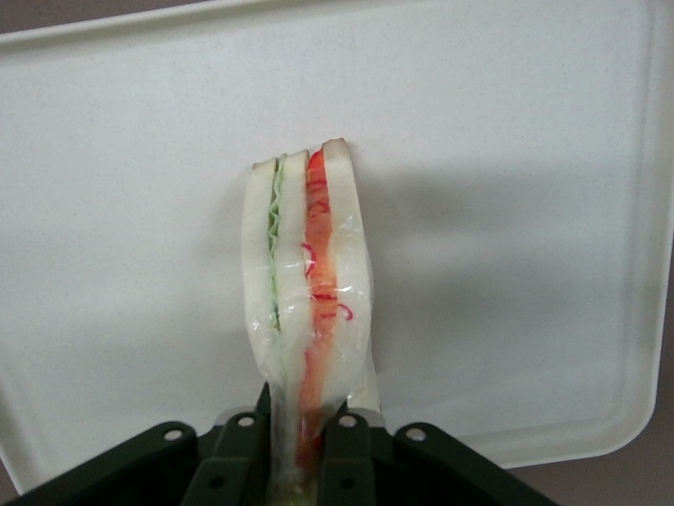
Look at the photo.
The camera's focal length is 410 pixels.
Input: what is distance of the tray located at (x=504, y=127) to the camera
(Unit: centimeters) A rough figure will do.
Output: approximately 20cm
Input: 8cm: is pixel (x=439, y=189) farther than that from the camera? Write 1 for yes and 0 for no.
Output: 1
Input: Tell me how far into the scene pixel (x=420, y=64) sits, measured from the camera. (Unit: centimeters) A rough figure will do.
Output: approximately 19cm
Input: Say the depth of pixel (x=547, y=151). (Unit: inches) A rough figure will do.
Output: approximately 8in
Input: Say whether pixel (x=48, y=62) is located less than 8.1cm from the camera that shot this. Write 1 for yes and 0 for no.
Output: 0
